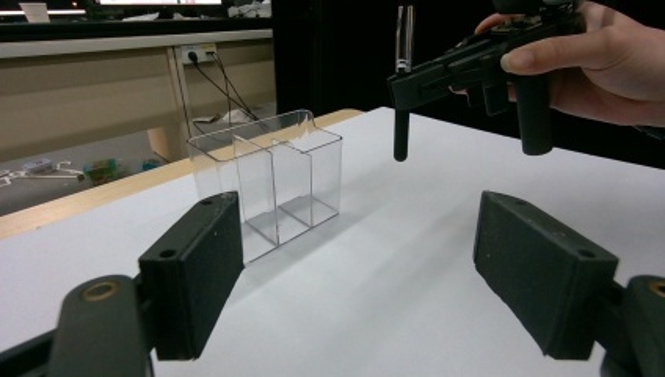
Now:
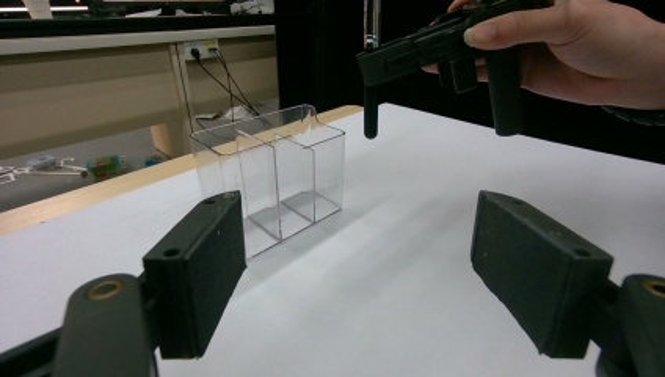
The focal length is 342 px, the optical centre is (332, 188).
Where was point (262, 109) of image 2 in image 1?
[260, 112]
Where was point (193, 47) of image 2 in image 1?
[191, 51]
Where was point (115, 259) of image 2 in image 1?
[111, 264]
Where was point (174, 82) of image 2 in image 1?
[172, 85]
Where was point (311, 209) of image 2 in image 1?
[308, 214]
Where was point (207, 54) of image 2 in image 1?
[205, 57]
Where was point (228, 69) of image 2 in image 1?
[225, 73]
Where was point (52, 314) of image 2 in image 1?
[49, 318]
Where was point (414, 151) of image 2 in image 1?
[412, 155]
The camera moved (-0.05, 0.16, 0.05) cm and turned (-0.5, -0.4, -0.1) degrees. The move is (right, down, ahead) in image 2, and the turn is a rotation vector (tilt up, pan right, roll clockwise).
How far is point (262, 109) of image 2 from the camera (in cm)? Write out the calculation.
Match in image 1: (260, 112)
Lens distortion: small
Without the rotation = (260, 112) rotated by (0.5, 0.4, 0.1) degrees = (262, 109)
Parallax in x = 262 - 262 = 0 px, too small to triangulate
Depth ≈ 193.3 cm
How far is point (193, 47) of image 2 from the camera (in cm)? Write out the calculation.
Match in image 1: (191, 51)
Lens distortion: small
Without the rotation = (191, 51) rotated by (0.5, 0.4, 0.1) degrees = (194, 48)
Parallax in x = 194 - 193 = 1 px, too small to triangulate
Depth ≈ 151.9 cm
